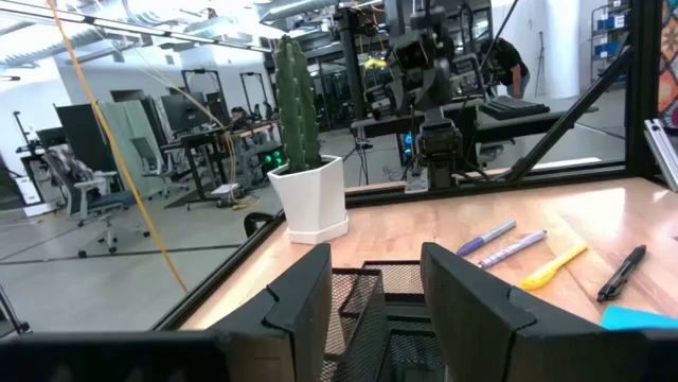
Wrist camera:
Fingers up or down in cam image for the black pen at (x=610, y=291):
Down
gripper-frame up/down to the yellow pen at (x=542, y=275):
Down 17.4cm
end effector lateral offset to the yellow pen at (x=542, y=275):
Right 23.0cm
